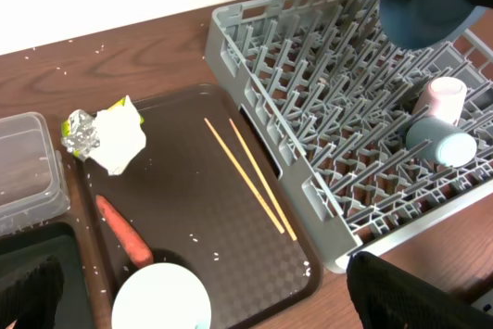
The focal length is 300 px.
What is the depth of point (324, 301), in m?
0.435
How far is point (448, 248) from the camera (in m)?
0.492
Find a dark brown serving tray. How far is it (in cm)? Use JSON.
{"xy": [180, 194], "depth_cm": 48.3}
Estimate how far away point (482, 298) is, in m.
0.436
